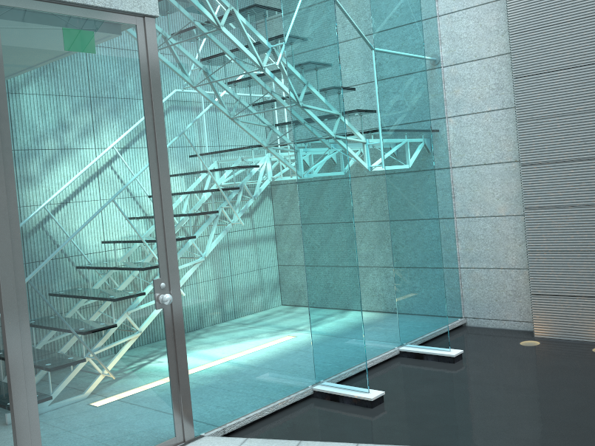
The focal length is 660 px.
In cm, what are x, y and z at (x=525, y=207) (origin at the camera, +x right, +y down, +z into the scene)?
(163, -11, 473)

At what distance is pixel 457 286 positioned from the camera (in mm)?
5289

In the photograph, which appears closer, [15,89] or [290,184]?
[15,89]

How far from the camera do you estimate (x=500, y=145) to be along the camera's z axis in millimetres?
4985

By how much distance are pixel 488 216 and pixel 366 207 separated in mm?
1261

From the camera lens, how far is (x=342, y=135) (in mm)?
3598

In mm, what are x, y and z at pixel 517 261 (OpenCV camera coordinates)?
(1653, 285, 4999)

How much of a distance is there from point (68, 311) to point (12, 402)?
1.33 ft

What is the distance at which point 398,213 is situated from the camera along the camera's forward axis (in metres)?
4.52

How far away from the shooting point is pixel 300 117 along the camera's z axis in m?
3.78

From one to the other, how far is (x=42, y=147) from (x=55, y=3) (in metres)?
0.62

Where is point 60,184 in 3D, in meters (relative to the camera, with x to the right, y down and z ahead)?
(-0.99, -0.16, 2.71)

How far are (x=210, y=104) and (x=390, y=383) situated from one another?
1.99 metres

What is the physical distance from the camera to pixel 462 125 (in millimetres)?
5168

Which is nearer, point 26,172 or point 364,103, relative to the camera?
point 26,172

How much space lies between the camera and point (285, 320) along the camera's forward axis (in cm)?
373

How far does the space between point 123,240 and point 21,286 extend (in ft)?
1.66

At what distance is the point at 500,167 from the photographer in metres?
5.01

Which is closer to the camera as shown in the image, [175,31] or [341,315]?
[175,31]

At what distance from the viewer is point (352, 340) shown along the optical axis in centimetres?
370

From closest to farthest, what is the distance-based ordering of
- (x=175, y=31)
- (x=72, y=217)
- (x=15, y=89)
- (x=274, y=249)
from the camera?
(x=15, y=89) → (x=72, y=217) → (x=175, y=31) → (x=274, y=249)

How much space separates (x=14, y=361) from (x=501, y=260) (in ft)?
12.1

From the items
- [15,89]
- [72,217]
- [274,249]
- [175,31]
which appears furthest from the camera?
[274,249]
